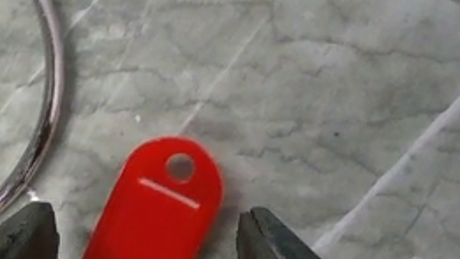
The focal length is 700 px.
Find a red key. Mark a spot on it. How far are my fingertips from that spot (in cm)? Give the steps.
Where the fingertips would meet: at (159, 214), depth ≈ 14.9 cm
Red key: at (163, 207), depth ≈ 14.9 cm
Ahead = object depth - fingertip depth = 14.9 - 14.9 = 0.0 cm
Right of the fingertips ≈ 0.1 cm
Down from the fingertips ≈ -0.2 cm
Straight-line distance = sqrt(ahead^2 + right^2 + down^2) = sqrt(0.0^2 + 0.1^2 + (-0.2)^2) = 0.2 cm
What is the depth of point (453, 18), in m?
0.147
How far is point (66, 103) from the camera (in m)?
0.161
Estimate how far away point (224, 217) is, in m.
0.154
